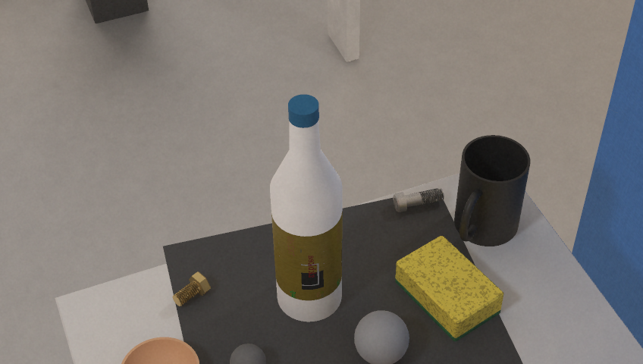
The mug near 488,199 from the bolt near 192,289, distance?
1.2 ft.

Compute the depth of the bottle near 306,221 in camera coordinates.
3.5 ft.

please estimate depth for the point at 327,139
8.5 ft.

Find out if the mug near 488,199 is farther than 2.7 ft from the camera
Yes.

